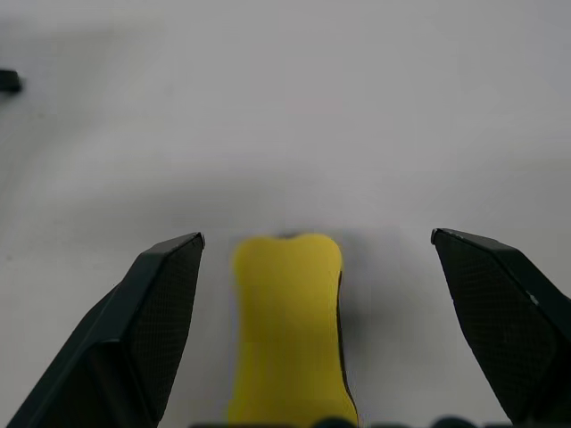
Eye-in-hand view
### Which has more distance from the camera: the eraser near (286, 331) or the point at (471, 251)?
the eraser near (286, 331)

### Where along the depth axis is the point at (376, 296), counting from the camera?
approximately 5.0 in

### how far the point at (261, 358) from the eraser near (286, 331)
approximately 0.4 in

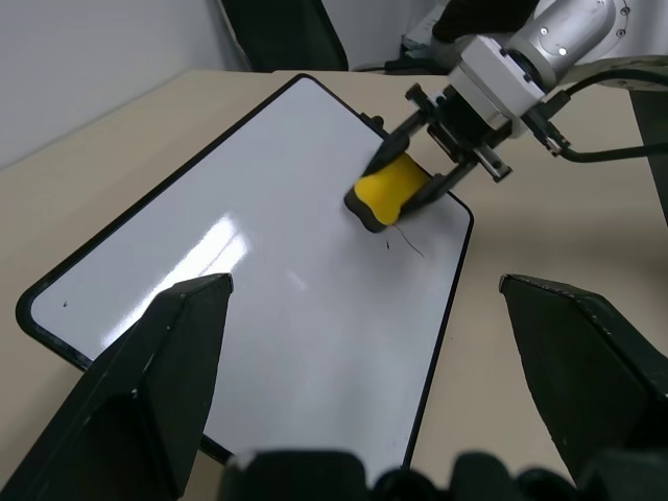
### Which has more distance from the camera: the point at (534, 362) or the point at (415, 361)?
the point at (415, 361)

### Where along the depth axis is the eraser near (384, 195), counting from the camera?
approximately 11.6 in

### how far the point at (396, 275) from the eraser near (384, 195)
approximately 2.3 in

